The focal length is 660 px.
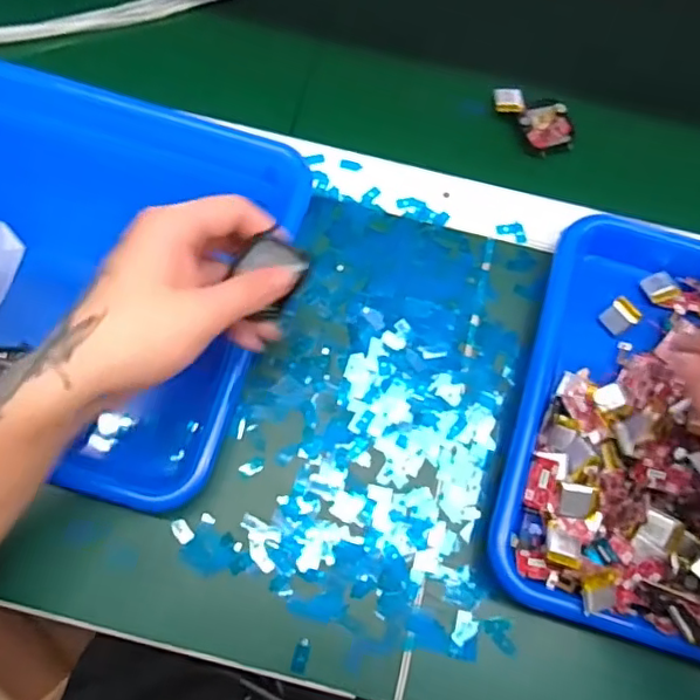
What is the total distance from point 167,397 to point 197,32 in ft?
2.98

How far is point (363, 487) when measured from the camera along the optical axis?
1.313ft

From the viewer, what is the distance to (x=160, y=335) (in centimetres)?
29.9

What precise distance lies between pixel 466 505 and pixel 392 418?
0.07 metres

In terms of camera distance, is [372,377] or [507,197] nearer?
[372,377]

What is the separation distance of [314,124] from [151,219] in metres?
0.89

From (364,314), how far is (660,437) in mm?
193

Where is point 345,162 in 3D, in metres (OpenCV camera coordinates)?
(-0.003, -0.134, 0.467)

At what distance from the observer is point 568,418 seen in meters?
0.39

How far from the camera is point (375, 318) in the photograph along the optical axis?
43.2 cm

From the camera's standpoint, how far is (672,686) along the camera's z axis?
0.45 metres

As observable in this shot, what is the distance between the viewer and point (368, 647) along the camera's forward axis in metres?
0.37

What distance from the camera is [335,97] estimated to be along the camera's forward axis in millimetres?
1115

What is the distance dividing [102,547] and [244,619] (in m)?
0.09

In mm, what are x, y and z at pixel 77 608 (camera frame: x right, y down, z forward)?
(-156, 148, 375)

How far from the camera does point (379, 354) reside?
42.5 centimetres

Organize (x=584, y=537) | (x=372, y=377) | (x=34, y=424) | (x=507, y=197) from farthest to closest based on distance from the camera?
(x=507, y=197) → (x=372, y=377) → (x=584, y=537) → (x=34, y=424)

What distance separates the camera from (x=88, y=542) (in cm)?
38.4

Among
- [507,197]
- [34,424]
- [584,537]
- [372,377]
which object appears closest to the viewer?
[34,424]

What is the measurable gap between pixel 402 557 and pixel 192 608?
12.4cm

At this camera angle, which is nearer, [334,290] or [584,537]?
[584,537]

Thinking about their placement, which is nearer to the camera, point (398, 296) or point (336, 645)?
point (336, 645)

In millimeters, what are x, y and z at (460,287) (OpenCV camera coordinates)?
(74, -42, 441)
